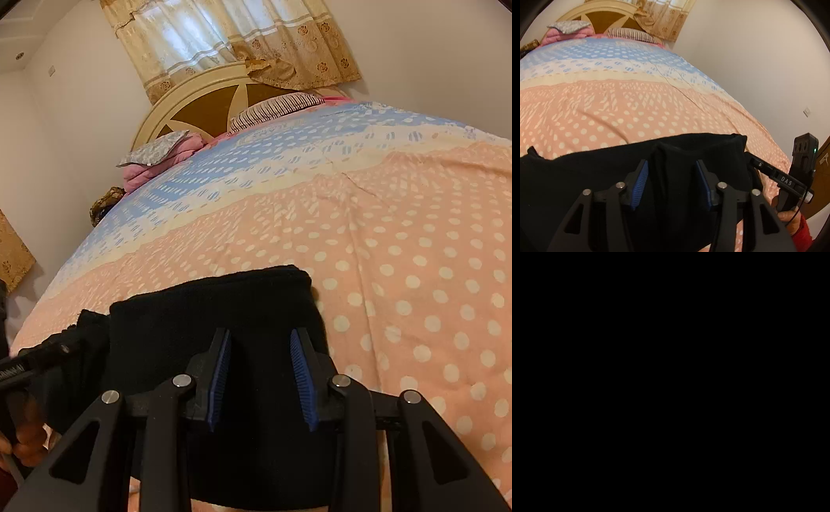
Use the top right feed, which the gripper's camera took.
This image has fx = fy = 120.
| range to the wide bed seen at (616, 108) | 181 mm |
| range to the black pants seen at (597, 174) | 93 mm |
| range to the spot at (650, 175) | 114 mm |
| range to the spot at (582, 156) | 96 mm |
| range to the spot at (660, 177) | 111 mm |
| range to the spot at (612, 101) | 191 mm |
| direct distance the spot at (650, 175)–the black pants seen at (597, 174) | 54 mm |
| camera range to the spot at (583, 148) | 115 mm |
